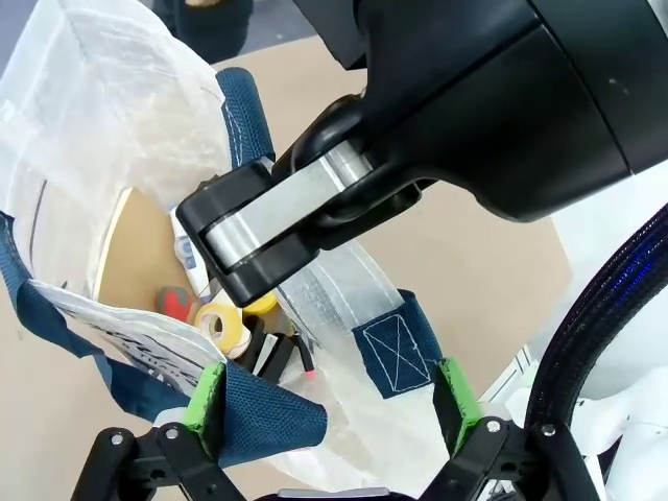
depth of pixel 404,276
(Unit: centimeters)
I'd say 49.1cm.
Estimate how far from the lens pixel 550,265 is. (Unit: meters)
Maybe 0.633m.
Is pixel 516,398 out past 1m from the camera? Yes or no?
no
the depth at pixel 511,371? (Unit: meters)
It's roughly 0.715m from the lens.
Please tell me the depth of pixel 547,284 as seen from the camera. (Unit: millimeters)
Maybe 620mm.
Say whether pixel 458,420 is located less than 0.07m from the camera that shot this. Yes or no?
no
